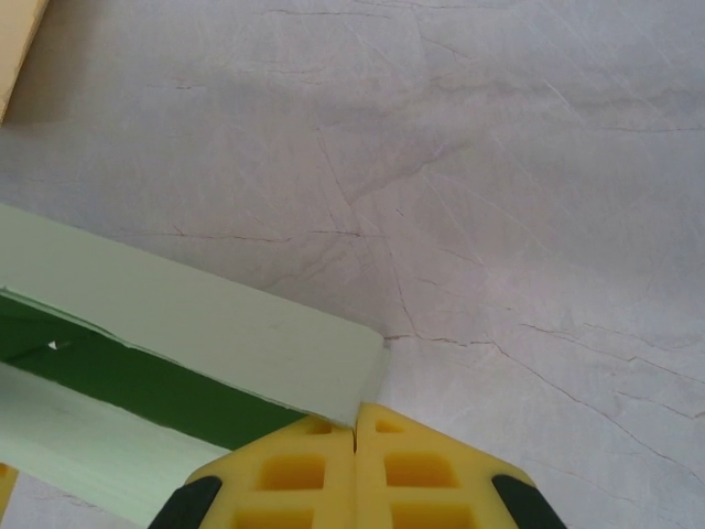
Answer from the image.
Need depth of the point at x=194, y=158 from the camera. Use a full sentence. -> The point at x=194, y=158 has a depth from the camera of 23.3 centimetres.
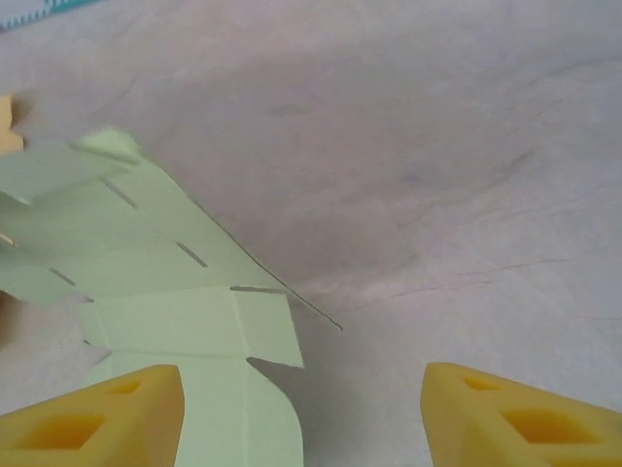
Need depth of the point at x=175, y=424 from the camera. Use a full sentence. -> The point at x=175, y=424 has a depth from the camera of 8.9 centimetres.
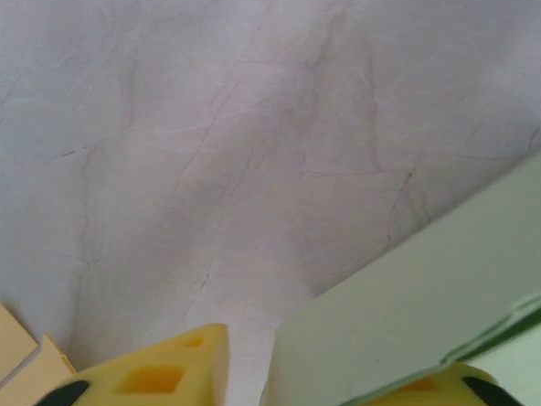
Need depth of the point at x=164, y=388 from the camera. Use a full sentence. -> The point at x=164, y=388 has a depth from the camera of 7.2 centimetres.
